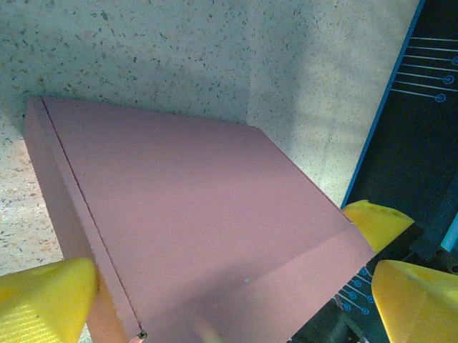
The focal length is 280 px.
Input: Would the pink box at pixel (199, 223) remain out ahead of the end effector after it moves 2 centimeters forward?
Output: yes
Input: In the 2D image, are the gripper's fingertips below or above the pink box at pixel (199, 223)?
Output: below
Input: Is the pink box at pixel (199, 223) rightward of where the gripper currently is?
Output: no
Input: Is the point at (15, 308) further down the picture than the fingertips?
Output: yes
